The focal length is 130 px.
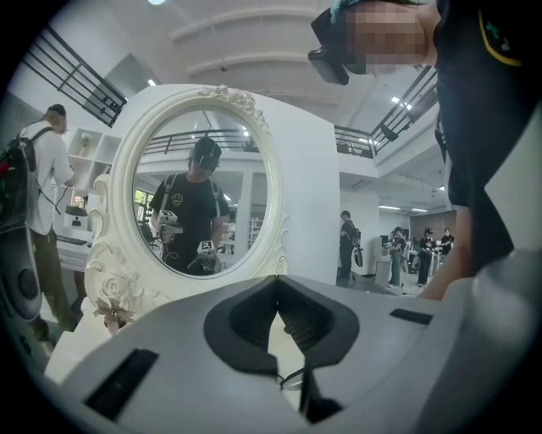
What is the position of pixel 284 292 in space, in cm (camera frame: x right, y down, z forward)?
(1.0, 5.9, 9.0)

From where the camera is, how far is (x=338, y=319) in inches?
1.84

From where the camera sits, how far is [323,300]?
0.06 meters

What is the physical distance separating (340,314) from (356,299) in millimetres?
17

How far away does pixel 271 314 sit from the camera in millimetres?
93

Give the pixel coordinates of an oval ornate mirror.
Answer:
[195, 177]

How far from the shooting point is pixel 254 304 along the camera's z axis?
7.4 centimetres

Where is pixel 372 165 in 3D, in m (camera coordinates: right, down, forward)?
(1.585, -0.791, 1.627)

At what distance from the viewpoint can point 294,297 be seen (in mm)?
80

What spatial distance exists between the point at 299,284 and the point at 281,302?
2.6cm

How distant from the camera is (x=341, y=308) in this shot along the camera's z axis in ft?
0.17

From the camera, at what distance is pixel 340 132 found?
1.84m

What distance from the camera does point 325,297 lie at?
0.07 meters
